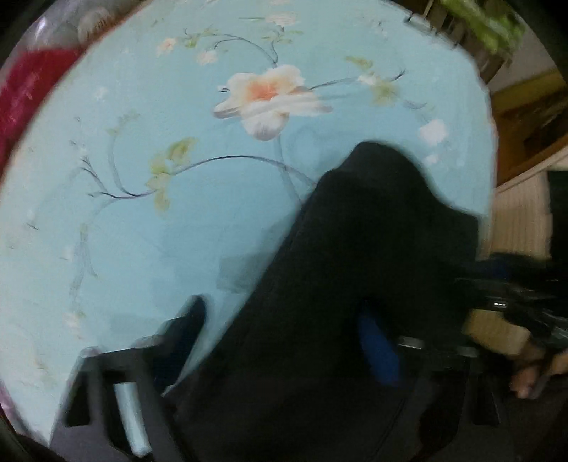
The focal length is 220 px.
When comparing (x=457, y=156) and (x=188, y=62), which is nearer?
(x=457, y=156)

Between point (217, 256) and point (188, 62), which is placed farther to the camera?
point (188, 62)

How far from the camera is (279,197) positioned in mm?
168

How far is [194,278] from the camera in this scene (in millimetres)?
159

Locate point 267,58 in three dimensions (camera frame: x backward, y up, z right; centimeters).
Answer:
(-20.5, 22.4, -1.5)

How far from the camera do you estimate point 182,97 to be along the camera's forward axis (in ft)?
0.645

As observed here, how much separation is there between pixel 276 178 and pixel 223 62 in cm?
20.1

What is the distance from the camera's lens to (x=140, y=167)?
178mm

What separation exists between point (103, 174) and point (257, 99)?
187 mm

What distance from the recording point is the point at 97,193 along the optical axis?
17.4 cm

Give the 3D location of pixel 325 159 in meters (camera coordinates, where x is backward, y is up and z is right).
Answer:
(-0.169, 0.066, 0.038)

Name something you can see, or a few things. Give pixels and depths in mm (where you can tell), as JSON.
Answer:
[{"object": "light blue flowered bedsheet", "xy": [177, 213], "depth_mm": 169}, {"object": "black pants", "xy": [361, 256]}]

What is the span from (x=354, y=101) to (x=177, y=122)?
0.181m

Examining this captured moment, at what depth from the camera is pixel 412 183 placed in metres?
0.154

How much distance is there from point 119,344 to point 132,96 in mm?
302

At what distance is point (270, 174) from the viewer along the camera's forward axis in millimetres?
172

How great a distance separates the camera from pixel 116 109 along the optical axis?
0.196 meters
